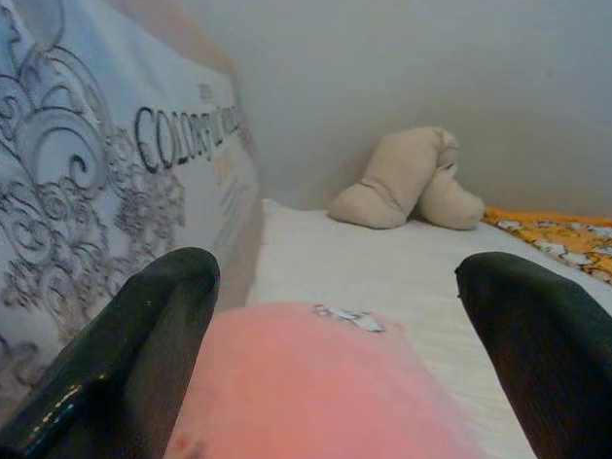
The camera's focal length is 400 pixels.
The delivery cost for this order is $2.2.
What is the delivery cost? The delivery cost is $2.2.
Distance from camera: which is greater, the spot at pixel (x=272, y=248) or the pillow seen at (x=317, y=385)? Depth comparison of the spot at pixel (x=272, y=248) and the pillow seen at (x=317, y=385): the farther is the spot at pixel (x=272, y=248).
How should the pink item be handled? Grip its soft fabric gently
What's the camera depth reading for the spot at pixel (x=119, y=327)? The spot at pixel (x=119, y=327) is at a depth of 6.4cm.
Please give distance of the spot at pixel (x=14, y=350) from the pillow seen at (x=317, y=385). Straight-line distance, the spot at pixel (x=14, y=350) to the pillow seen at (x=317, y=385): 16.7cm.
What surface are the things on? They are on a white, bed-like surface next to a plain wall.
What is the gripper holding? Nothing clearly gripped
I want to know how far the spot at pixel (x=558, y=354) is from the camera. The spot at pixel (x=558, y=354) is at a depth of 6.7cm.
